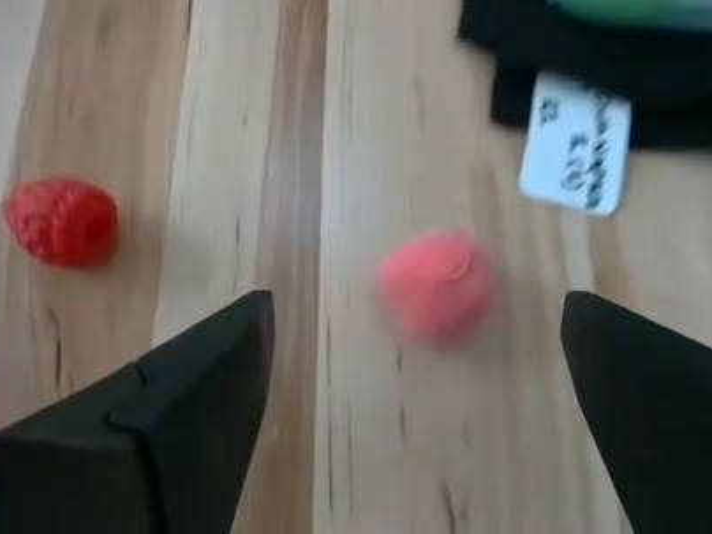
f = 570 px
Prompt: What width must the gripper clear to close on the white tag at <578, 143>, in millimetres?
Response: About 36 millimetres.

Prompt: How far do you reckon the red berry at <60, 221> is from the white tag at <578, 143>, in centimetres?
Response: I get 15.9 centimetres.

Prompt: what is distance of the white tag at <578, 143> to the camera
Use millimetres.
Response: Somewhere near 195 millimetres.

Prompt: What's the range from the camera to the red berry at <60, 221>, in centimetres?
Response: 13.9 centimetres or so.

